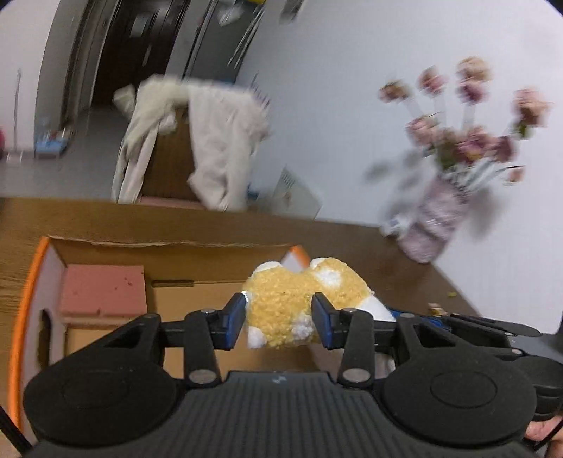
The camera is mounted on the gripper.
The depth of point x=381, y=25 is 0.833 meters.
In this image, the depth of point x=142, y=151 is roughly 0.784 meters.
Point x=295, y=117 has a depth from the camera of 1.426 meters.
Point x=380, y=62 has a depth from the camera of 0.870 meters.
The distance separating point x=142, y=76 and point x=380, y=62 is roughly 3.893 meters.
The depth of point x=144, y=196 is 0.886 meters.
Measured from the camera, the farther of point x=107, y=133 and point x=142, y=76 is point x=142, y=76.
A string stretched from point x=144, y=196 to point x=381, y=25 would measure 1.245 meters.
